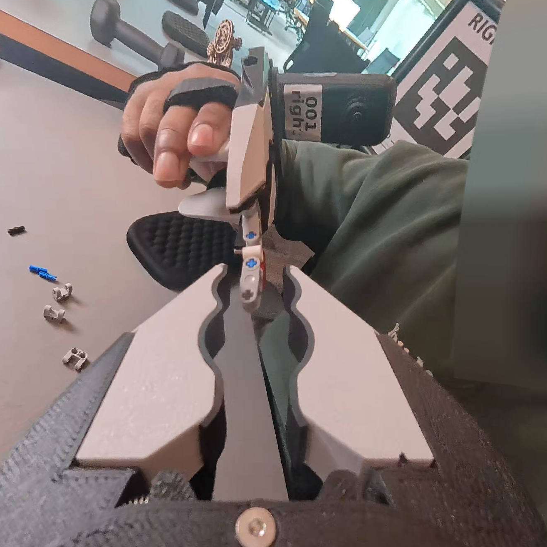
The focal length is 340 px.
In this image, the depth of the surface at x=413, y=89 is roughly 28 inches.
The lego assembly at x=250, y=288 and the surface at x=110, y=284 sit about 12 inches from each other.
From where the picture was taken, the lego assembly at x=250, y=288 is about 5 inches away.
The distance from the camera to the surface at x=110, y=284 is 15 inches.
Along the camera's viewing axis, the surface at x=145, y=458 is 2 inches out.
The distance from the camera to the surface at x=269, y=295 exceeds that to the surface at x=311, y=494 by 7 inches.
